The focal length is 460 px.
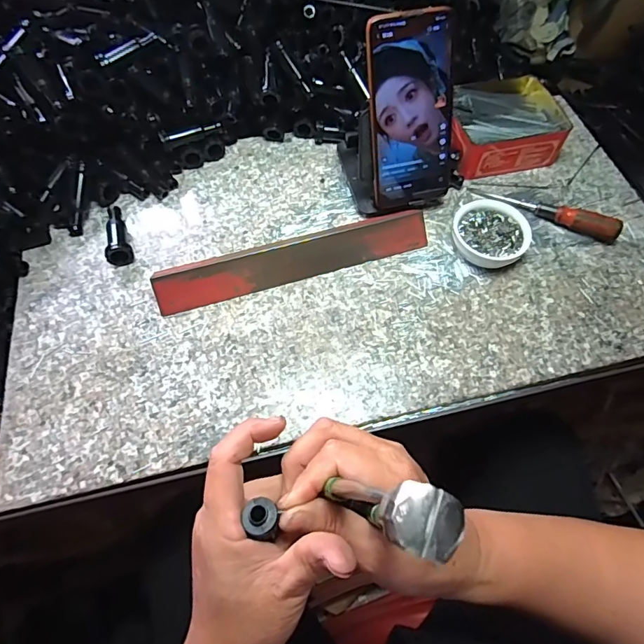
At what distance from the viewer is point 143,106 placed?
469mm

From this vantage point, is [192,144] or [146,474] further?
[192,144]

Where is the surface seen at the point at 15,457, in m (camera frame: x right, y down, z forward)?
(-0.231, 0.101, 0.367)

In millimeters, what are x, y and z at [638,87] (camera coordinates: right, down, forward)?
(410, -305, 561)

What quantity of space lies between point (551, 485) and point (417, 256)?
313 mm

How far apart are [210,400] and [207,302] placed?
93 mm

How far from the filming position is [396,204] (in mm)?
458

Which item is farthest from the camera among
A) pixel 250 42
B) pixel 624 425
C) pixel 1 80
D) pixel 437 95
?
pixel 624 425

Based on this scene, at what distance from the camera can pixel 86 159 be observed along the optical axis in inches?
19.20

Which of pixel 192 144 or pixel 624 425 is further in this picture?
pixel 624 425

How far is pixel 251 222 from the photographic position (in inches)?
18.65

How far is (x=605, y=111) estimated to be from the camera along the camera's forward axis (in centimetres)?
56.4

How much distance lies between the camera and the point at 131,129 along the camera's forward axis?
0.465 m

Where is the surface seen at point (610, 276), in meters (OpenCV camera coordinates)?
(0.285, -0.046, 0.440)

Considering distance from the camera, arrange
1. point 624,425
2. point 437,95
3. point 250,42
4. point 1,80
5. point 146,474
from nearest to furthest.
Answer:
point 146,474 → point 437,95 → point 1,80 → point 250,42 → point 624,425

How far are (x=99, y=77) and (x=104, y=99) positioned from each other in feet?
0.071

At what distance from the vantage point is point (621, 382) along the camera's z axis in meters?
0.802

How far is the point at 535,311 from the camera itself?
423mm

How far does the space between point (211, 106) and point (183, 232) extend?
5.72 inches

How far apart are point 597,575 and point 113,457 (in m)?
0.341

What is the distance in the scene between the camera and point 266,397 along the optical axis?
38.5cm

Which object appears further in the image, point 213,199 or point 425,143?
point 213,199

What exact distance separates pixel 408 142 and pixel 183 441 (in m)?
0.327
